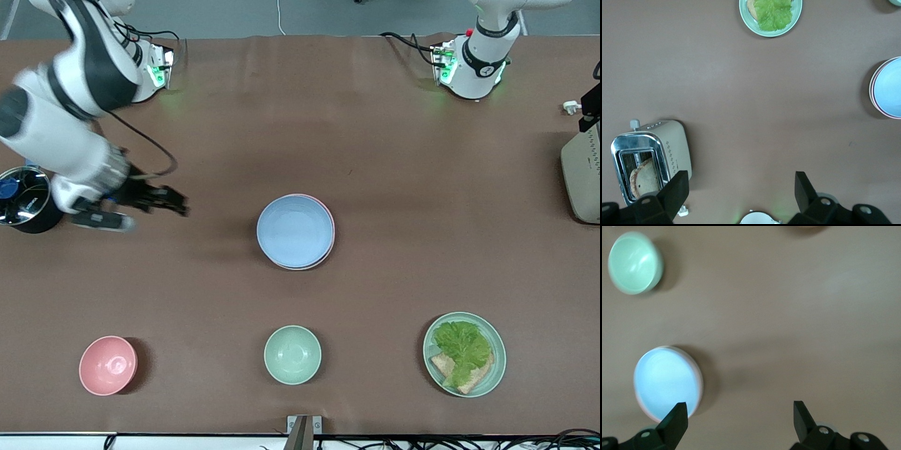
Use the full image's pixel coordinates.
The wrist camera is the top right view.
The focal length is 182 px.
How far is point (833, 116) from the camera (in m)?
0.658
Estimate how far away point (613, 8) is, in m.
0.606
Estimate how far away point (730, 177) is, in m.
0.712
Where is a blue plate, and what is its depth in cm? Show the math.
Pixel: (889, 89)
Edges: (887, 65), (887, 113)
Size in pixels = 113 − 65 = 48 px
Physical size ≈ 16.2 cm
Distance = focal length × physical size ÷ size in pixels = 182 × 16.2 ÷ 48 = 61.4 cm
